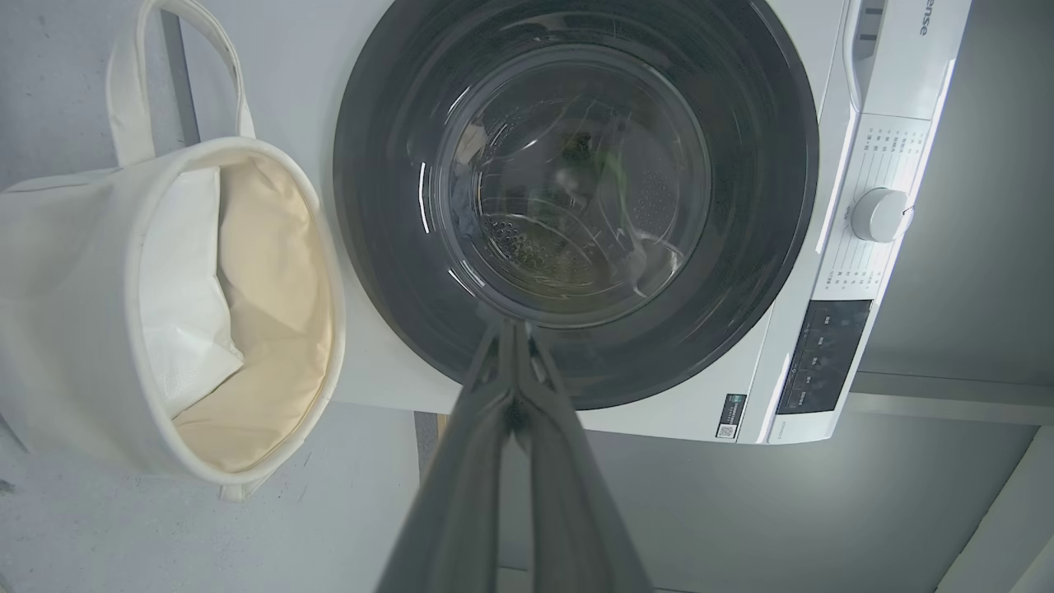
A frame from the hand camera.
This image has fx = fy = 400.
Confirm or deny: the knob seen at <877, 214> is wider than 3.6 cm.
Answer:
Yes
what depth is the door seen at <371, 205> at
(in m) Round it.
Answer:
0.42 m
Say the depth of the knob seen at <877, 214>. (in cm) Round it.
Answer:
42 cm
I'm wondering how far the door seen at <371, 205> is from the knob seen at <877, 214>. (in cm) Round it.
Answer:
55 cm
